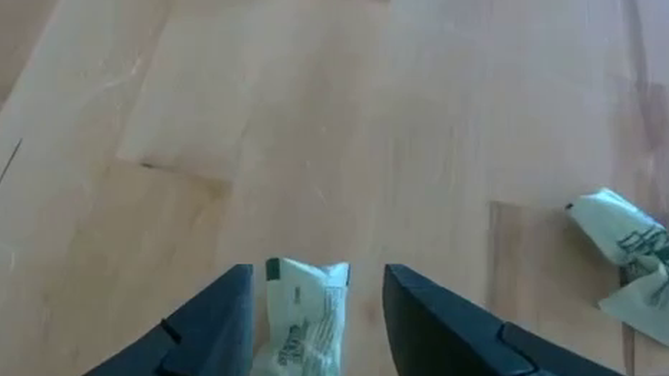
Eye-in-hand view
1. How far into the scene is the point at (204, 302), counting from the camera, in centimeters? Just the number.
8.1
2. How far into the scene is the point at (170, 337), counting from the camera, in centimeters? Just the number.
6.6
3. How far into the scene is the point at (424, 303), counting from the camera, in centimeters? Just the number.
8.8
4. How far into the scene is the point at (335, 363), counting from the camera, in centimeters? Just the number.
13.2
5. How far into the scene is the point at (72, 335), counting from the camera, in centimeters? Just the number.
13.0
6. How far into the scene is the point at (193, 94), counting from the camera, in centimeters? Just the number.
17.0
